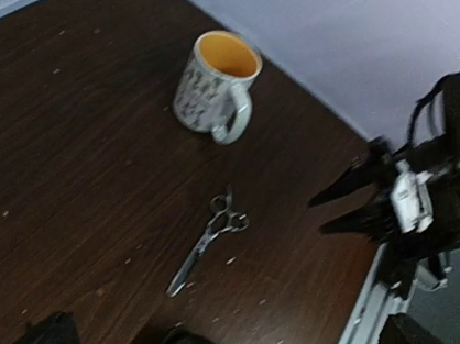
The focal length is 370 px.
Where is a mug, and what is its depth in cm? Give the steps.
Pixel: (237, 60)
Endpoints: (202, 132), (238, 37)
Size in pixels = √((238 - 202)² + (132 - 37)²) = 102 px
Physical size ≈ 14.0 cm
Distance from the camera = focal length × physical size / size in pixels = 370 × 14.0 / 102 = 50.8 cm
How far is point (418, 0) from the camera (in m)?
0.532
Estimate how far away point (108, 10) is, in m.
0.602
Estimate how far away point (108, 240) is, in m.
0.398
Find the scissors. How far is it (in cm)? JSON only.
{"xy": [234, 220], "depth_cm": 47.1}
